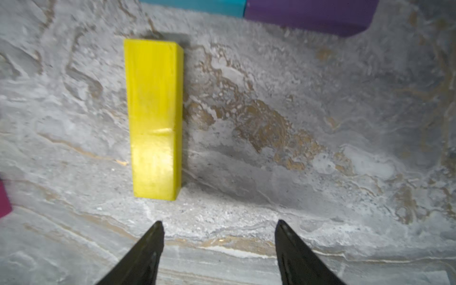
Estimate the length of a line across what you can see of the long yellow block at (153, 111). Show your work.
True size ≈ 8.9 cm
Opposite edges: (153, 40), (153, 198)
Size in the image = 198 - 40 = 158 px
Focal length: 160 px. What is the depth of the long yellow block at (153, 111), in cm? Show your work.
Depth = focal length · true size / size in the image = 160 · 8.9 / 158 = 9.0 cm
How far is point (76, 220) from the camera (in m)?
0.134
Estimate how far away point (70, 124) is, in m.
0.113
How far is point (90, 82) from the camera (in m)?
0.106
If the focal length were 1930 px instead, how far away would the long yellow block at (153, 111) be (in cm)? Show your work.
Depth = focal length · true size / size in the image = 1930 · 8.9 / 158 = 108.7 cm
